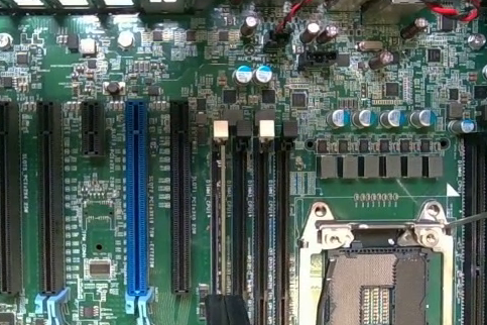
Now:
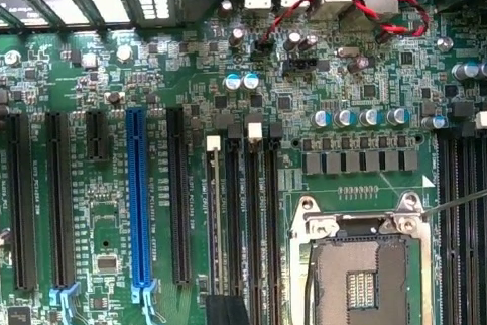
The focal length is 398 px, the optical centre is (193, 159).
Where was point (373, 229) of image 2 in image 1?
[391, 241]
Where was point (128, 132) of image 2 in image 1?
[127, 126]
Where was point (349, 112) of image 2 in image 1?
[370, 112]
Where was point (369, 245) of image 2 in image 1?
[386, 258]
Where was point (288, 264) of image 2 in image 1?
[297, 276]
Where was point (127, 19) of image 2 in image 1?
[131, 2]
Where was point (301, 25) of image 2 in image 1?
[320, 15]
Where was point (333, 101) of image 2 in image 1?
[352, 99]
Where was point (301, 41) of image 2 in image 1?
[320, 33]
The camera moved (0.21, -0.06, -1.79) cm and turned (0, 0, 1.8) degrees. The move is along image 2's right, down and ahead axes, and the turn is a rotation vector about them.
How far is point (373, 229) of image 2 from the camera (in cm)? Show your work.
In image 1: (391, 241)
Lens distortion: small
Without the rotation = (391, 241) rotated by (0, 0, -1.8) degrees = (393, 235)
Disparity in x = 393 - 373 = 20 px
Pixels from centre = 393 - 193 = 200 px
Depth = (focal length * move right - pixels from centre * move ahead) / disparity = (398 * 0.21 - 200 * (-1.79)) / 20 = (83.58 - (-358)) / 20 = 441.58 / 20 = 22.1 cm
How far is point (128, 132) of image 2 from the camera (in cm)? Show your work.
In image 1: (127, 126)
Lens distortion: small
Without the rotation = (127, 126) rotated by (0, 0, -1.8) degrees = (126, 128)
Disparity in y = 128 - 132 = -4 px, too small to triangulate
Depth by eye ≈ 20.1 cm
